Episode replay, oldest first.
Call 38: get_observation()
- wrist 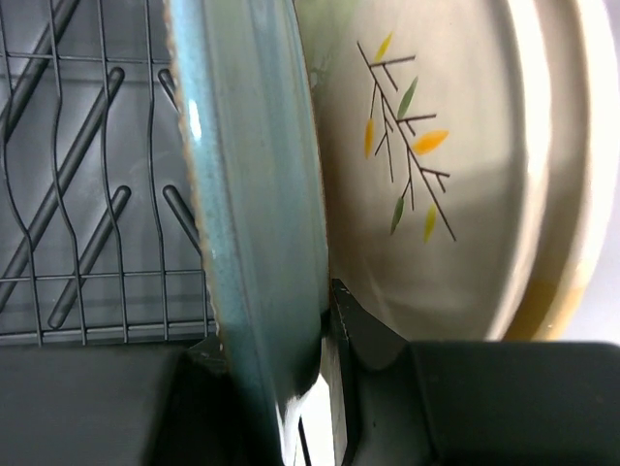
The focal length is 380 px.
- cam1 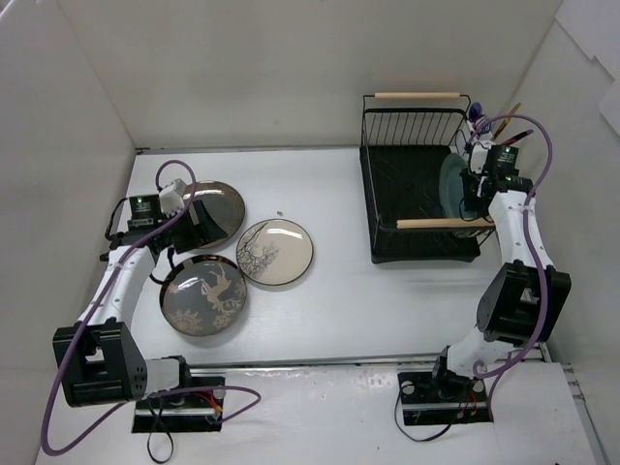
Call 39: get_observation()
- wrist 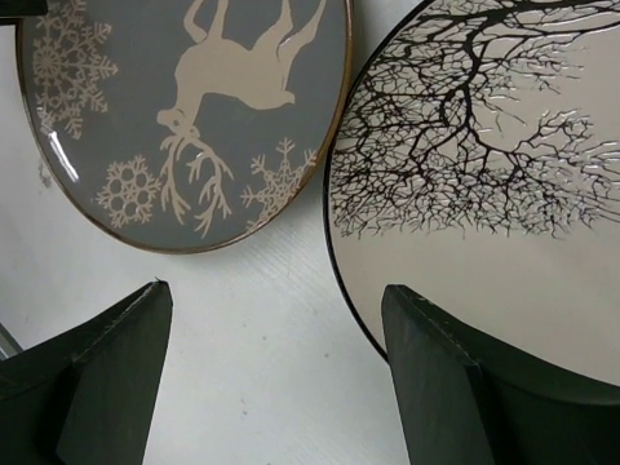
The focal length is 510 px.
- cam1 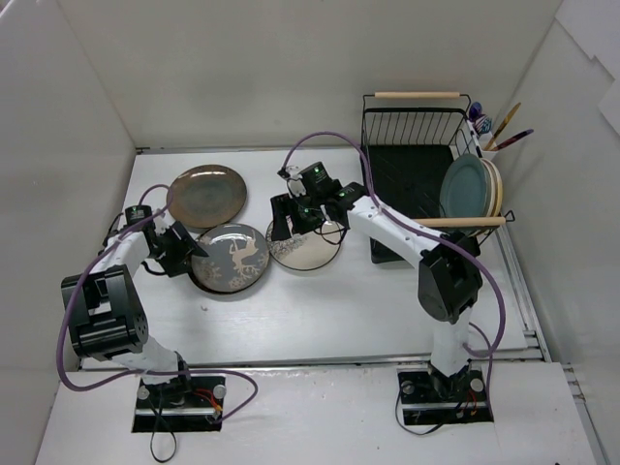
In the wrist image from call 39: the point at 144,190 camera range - 289 millimeters
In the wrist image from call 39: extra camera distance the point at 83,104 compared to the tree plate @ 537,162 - 77 millimeters
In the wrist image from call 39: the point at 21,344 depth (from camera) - 400 millimeters
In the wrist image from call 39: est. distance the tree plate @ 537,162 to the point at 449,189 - 38 millimeters
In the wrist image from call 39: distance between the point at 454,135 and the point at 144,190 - 172 millimeters
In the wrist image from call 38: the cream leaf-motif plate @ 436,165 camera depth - 114 millimeters
